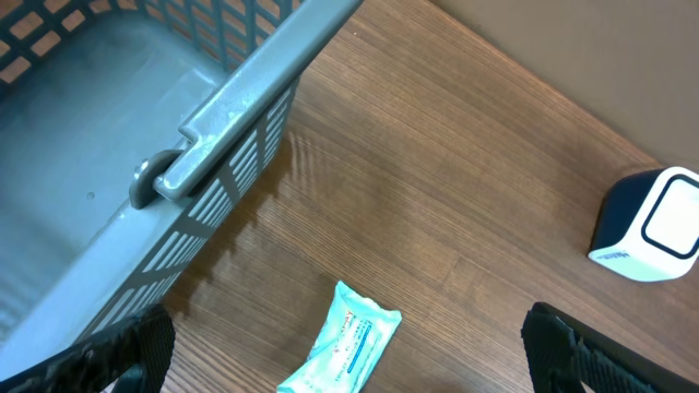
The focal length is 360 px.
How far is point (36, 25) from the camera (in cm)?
33.0
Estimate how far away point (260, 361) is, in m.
0.357
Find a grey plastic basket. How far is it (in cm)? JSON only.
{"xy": [127, 71], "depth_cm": 36.3}
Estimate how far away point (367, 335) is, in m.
0.358
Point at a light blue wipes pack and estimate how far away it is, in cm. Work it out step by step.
Location: (360, 325)
Endpoints: (317, 339), (372, 370)
Size in pixels = √((372 - 317)² + (370 - 339)²) = 63 px
True size ≈ 6.3 cm
Depth = focal length · true size / size in pixels = 360 · 6.3 / 63 = 36.0 cm
